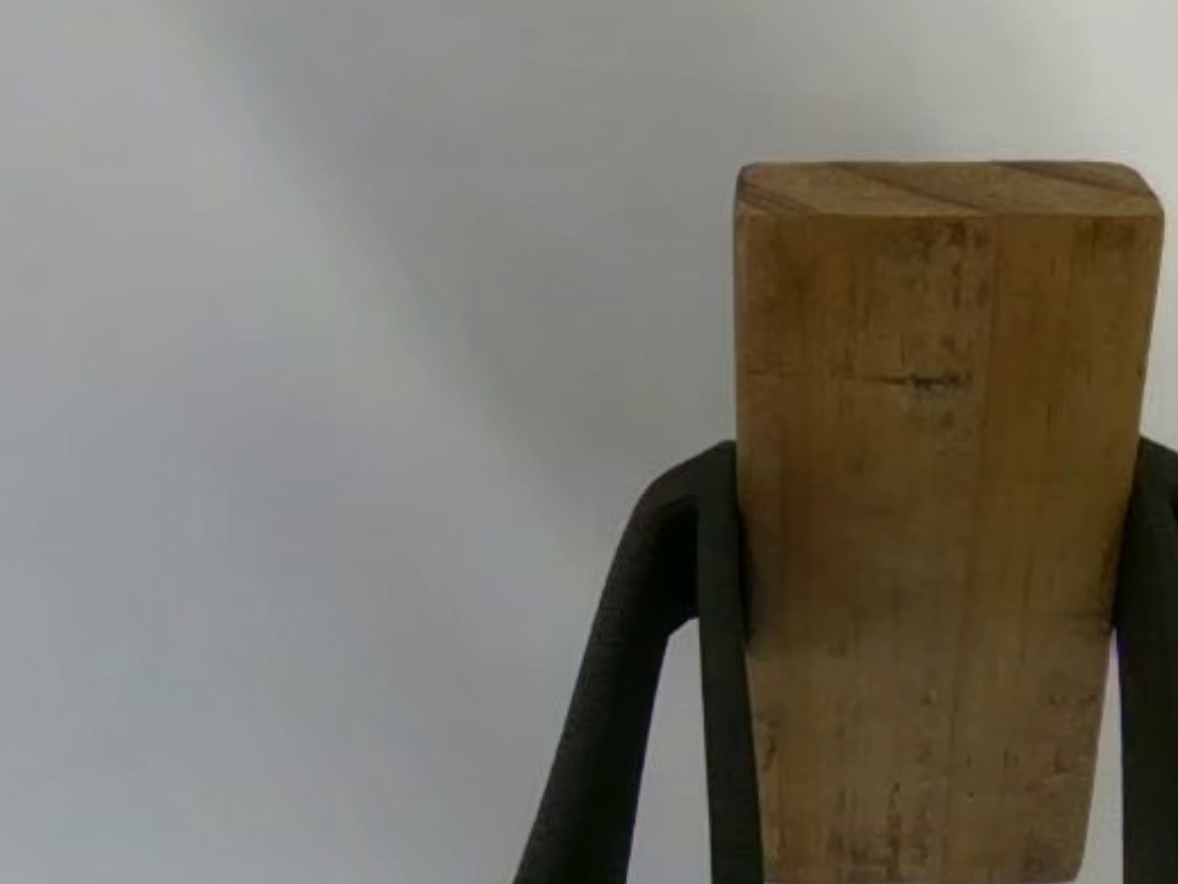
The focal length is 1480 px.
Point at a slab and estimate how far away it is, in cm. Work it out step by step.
Pixel: (944, 415)
Edge pixels: (743, 524), (1122, 524)
Apparent span = 1122 − 743 = 379 px
Physical span ≈ 3.3 cm
Distance = focal length × physical span / apparent span = 1480 × 3.3 / 379 = 12.9 cm
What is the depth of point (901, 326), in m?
0.121
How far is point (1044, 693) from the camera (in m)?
0.138
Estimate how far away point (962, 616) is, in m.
0.134
